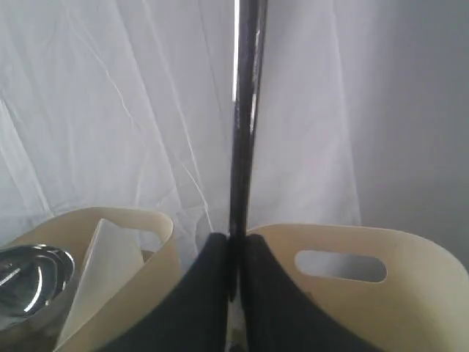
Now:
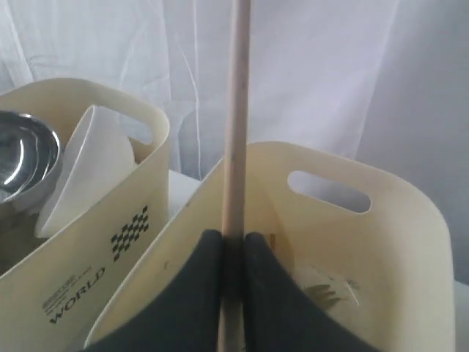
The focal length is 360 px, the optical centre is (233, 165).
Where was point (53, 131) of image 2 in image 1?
[67, 252]
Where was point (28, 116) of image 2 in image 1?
[45, 245]
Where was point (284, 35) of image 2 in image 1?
[265, 126]
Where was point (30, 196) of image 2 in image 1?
[46, 314]
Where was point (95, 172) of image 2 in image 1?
[106, 277]
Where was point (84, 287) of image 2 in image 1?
out of view
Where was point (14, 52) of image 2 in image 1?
[41, 204]
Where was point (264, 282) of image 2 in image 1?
on the gripper
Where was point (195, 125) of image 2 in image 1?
[208, 229]
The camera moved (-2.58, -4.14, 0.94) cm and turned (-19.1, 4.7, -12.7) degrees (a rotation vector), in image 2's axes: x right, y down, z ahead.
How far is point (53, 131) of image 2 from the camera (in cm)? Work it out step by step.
In image 1: (67, 252)
Lens distortion: small
Corrected for the turn = (67, 252) rotated by (19.1, -4.7, 12.7) degrees = (29, 89)
Disparity in y = 89 − 131 = -42 px
Pixels from centre = 89 − 165 = -76 px
Depth = (focal length × move down − pixels from centre × move ahead) ÷ disparity = (360 × (-4.14) − (-76) × 0.94) ÷ (-42) = (-1490.4 − (-71.44)) ÷ (-42) = -1418.96 ÷ (-42) = 33.8 cm
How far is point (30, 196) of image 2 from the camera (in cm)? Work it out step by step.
In image 1: (46, 314)
Lens distortion: small
Corrected for the turn = (46, 314) rotated by (19.1, -4.7, 12.7) degrees = (4, 145)
Disparity in y = 145 − 196 = -51 px
Pixels from centre = 145 − 165 = -20 px
Depth = (focal length × move down − pixels from centre × move ahead) ÷ disparity = (360 × (-4.14) − (-20) × 0.94) ÷ (-51) = (-1490.4 − (-18.8)) ÷ (-51) = -1471.6 ÷ (-51) = 28.9 cm
